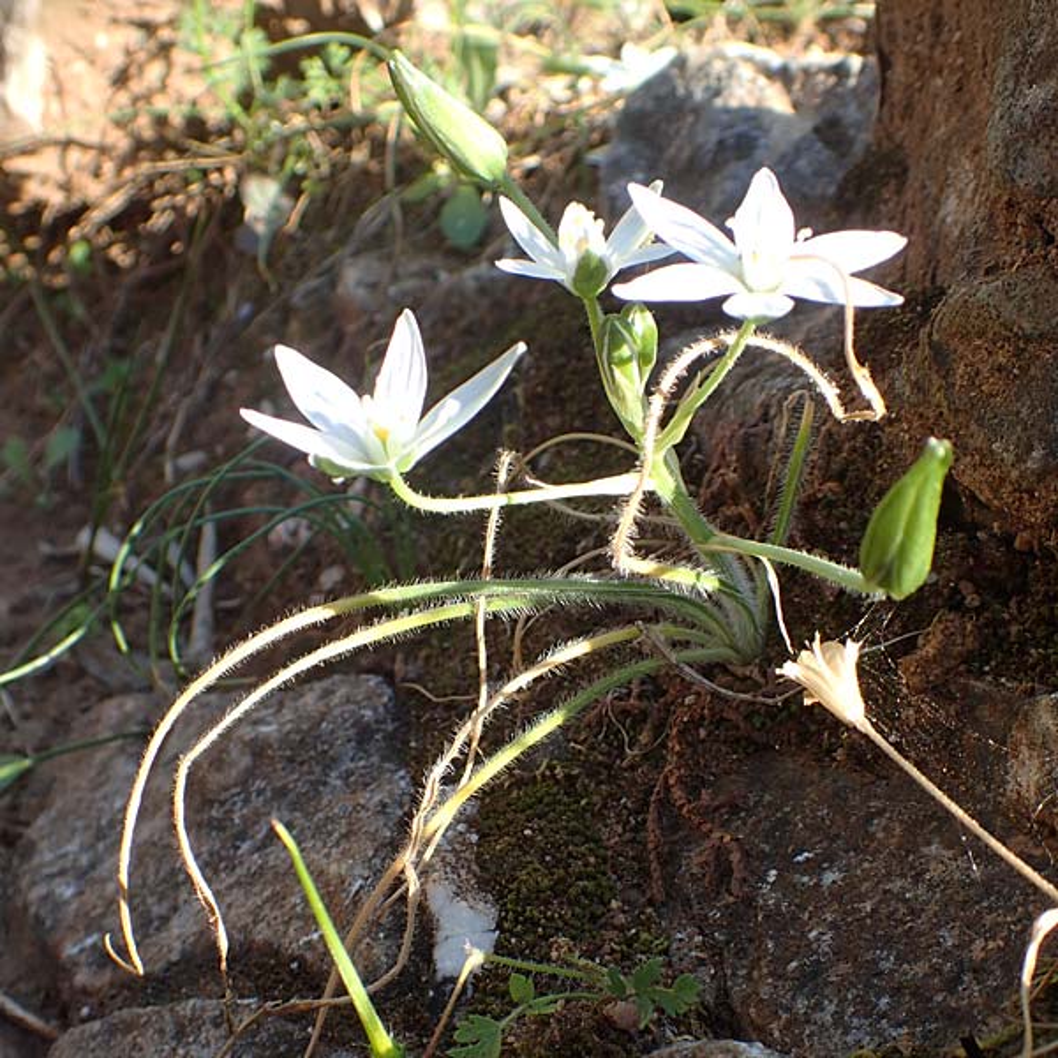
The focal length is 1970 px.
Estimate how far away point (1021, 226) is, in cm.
23.3
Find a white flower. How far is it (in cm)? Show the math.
Pixel: (759, 258)
Opposite edges: (618, 286), (893, 254)
Apparent span = √((893 - 618)² + (286 - 254)²) = 277 px
Physical span ≈ 2.9 cm
Depth = focal length × physical span / apparent span = 1970 × 2.9 / 277 = 20.6 cm
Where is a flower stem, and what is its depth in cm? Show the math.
Pixel: (508, 496)
Opposite edges: (402, 499), (633, 487)
Apparent span = √((633 - 402)² + (499 - 487)²) = 231 px
Physical span ≈ 2.5 cm
Depth = focal length × physical span / apparent span = 1970 × 2.5 / 231 = 21.3 cm
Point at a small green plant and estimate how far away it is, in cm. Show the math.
Pixel: (586, 988)
Opposite edges: (457, 1025), (693, 977)
Apparent span = √((693 - 457)² + (1025 - 977)²) = 241 px
Physical span ≈ 2.6 cm
Depth = focal length × physical span / apparent span = 1970 × 2.6 / 241 = 21.3 cm
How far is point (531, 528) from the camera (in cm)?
28.8
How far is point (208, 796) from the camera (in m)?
0.271
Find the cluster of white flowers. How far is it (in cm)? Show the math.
Pixel: (581, 270)
Opposite edges: (263, 429), (893, 233)
Apparent span = √((893 - 263)² + (429 - 233)²) = 660 px
Physical span ≈ 7.0 cm
Depth = focal length × physical span / apparent span = 1970 × 7.0 / 660 = 20.9 cm
